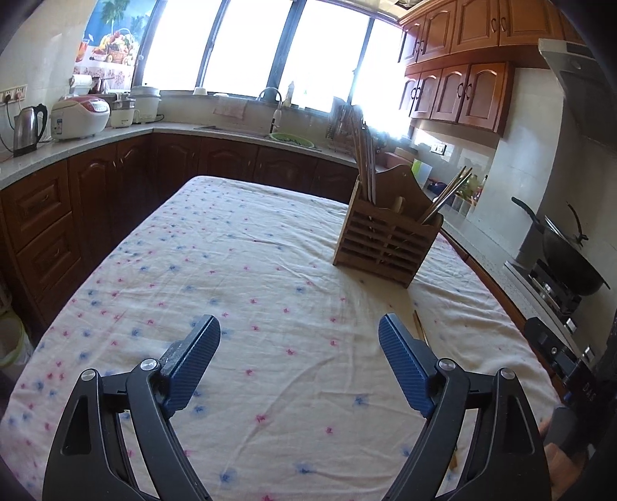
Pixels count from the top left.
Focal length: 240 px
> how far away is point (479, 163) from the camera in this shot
Its depth is about 105.6 centimetres.
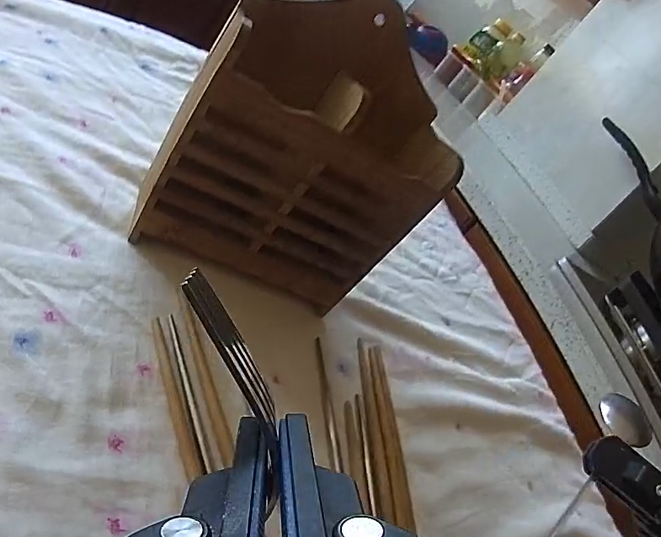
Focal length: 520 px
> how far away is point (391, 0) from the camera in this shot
Its depth is about 27.4 centimetres.
